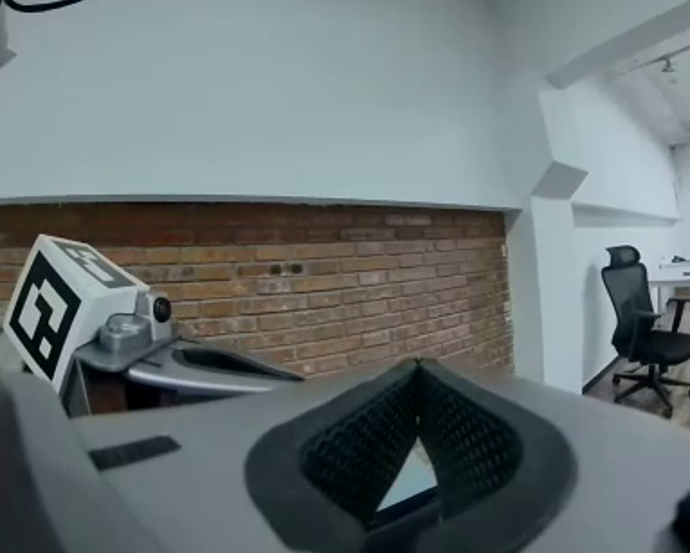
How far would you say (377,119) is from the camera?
91.4 cm

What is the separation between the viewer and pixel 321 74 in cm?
84.3

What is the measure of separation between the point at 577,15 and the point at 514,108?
0.633 meters

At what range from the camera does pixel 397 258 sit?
1.105 meters

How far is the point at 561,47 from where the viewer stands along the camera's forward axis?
776mm

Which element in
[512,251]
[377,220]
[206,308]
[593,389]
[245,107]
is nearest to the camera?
[245,107]

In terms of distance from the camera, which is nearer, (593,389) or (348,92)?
(348,92)

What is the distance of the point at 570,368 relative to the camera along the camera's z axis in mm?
1209

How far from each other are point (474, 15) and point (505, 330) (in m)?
1.912

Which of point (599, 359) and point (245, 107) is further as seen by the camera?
point (599, 359)

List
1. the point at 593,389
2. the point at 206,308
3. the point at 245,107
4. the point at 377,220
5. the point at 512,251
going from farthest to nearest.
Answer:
the point at 593,389 → the point at 512,251 → the point at 377,220 → the point at 206,308 → the point at 245,107

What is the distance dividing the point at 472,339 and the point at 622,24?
170.1cm

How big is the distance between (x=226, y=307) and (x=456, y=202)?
955mm

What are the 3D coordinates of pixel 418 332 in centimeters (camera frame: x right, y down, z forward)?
(30.8, 24.8, 114.7)

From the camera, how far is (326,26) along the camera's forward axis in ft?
2.714

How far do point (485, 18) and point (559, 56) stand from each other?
1.995 ft

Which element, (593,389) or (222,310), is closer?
(222,310)

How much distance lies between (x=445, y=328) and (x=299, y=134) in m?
1.002

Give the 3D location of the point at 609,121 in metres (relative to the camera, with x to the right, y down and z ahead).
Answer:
(2.495, -1.443, 1.525)

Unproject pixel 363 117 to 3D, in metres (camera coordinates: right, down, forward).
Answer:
(0.043, -0.578, 0.897)

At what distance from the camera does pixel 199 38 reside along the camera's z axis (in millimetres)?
713

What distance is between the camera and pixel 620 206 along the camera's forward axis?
1499mm

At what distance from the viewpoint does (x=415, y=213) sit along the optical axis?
1.119 meters
